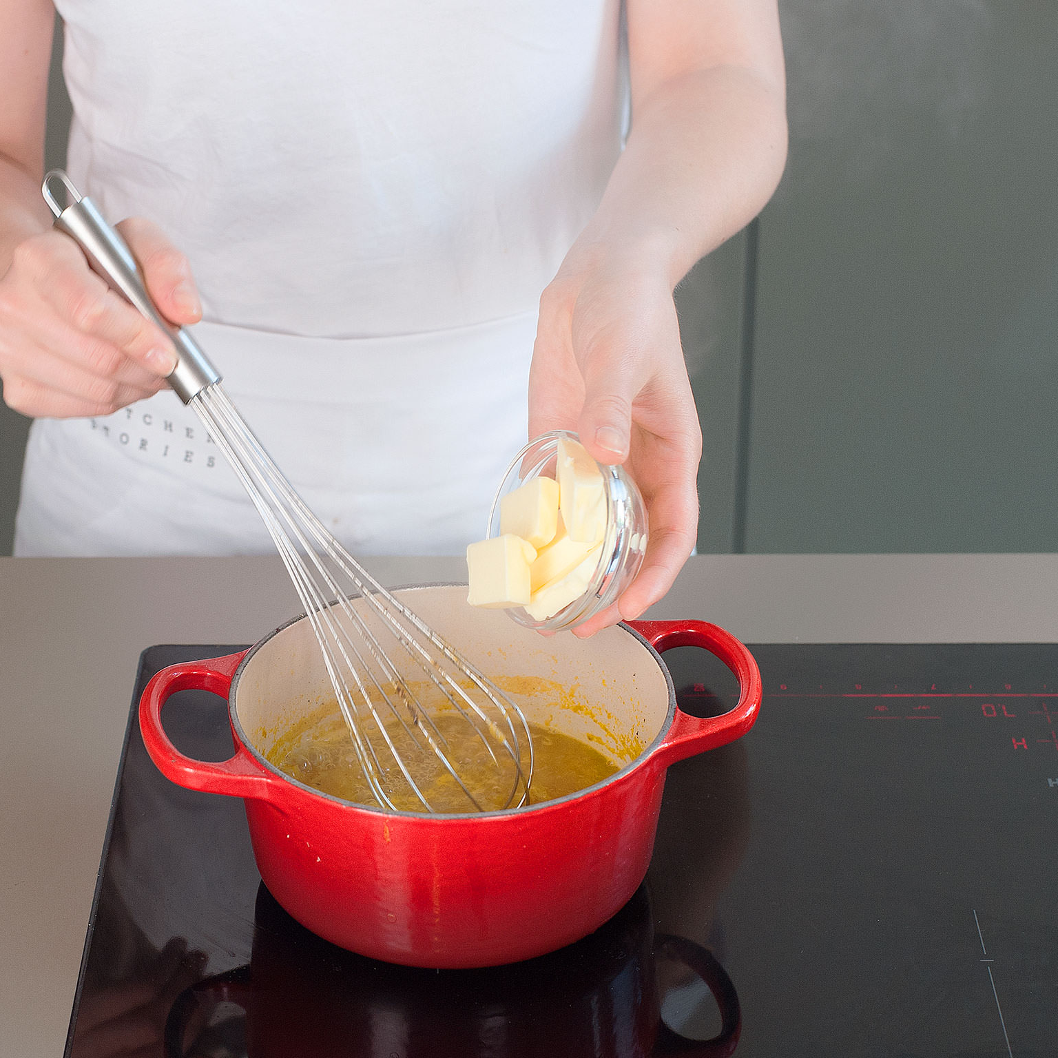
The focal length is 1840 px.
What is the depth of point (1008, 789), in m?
0.766
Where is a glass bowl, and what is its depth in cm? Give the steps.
Location: (613, 542)
Opposite edges: (550, 432), (609, 605)
Apparent size = √((609 − 550)² + (605 − 432)²) = 183 px
Physical size ≈ 7.1 cm
Distance from the camera = focal length × physical size ÷ apparent size = 1840 × 7.1 ÷ 183 = 71.4 cm
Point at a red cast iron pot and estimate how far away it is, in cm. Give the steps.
Location: (462, 855)
Opposite edges: (166, 775), (754, 720)
Apparent size = √((754 − 166)² + (775 − 720)²) = 591 px
Physical size ≈ 21.6 cm
Distance from the camera = focal length × physical size ÷ apparent size = 1840 × 21.6 ÷ 591 = 67.2 cm
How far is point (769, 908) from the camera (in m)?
0.707
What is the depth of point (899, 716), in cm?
81.6
